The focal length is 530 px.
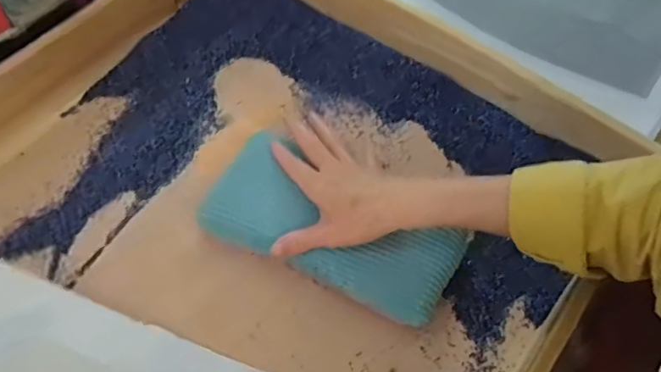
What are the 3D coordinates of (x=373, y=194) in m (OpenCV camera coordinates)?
(0.037, 0.008, 0.458)

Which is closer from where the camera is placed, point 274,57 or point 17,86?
point 17,86

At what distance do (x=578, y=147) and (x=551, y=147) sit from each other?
0.091 feet

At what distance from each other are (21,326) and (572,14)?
678mm

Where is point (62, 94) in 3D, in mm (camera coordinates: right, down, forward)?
(-314, -106, 623)

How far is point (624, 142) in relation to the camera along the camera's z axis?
54.2 cm

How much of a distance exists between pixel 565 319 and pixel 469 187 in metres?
0.13

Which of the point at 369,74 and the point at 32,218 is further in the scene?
the point at 369,74

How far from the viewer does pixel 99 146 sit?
0.60 metres

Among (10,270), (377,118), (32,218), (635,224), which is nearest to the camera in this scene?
(635,224)

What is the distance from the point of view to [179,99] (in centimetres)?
63.8

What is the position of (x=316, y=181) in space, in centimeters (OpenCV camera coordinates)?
(-1.3, -0.3, 49.6)

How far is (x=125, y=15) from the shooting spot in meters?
0.65

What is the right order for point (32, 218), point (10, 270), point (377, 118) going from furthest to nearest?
point (377, 118) > point (32, 218) > point (10, 270)

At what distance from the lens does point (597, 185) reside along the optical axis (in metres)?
0.39

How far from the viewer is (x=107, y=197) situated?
1.850ft

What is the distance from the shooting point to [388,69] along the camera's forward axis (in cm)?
64.4

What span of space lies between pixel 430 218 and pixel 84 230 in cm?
35.5

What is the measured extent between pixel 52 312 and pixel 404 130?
404 millimetres

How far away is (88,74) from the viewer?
0.64m

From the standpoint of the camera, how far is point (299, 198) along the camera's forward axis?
49.9 cm

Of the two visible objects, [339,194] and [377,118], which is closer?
[339,194]

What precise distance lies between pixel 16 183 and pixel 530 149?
22.14 inches
